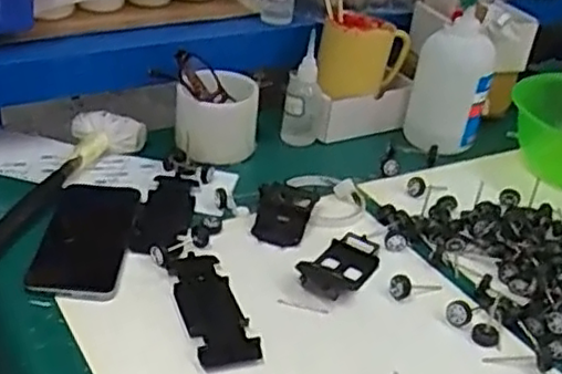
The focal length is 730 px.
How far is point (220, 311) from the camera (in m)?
0.577
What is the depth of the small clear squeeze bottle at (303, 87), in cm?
83.1
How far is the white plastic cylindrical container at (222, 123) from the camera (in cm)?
79.2
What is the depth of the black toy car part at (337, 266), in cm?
63.7
